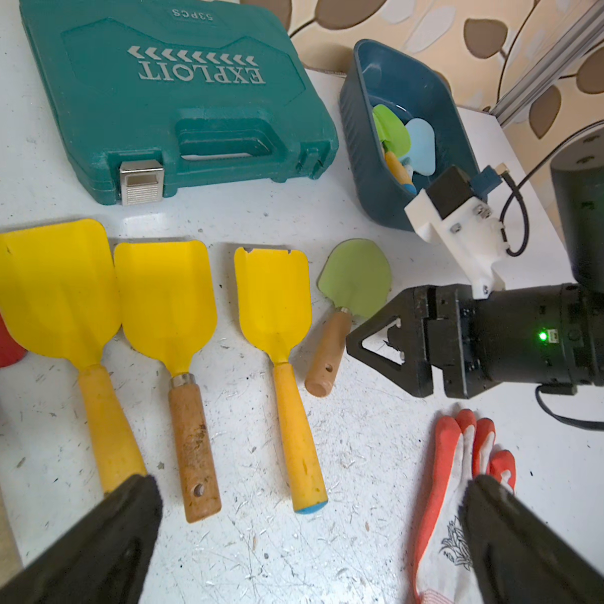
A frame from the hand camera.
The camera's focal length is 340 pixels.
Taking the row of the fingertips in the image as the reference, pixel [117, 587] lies below it.
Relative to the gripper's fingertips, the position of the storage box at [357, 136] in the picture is higher.
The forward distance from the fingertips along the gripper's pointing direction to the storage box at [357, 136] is 38.6 cm.
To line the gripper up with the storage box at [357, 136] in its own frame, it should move 5.6 cm to the right and 7.1 cm up.
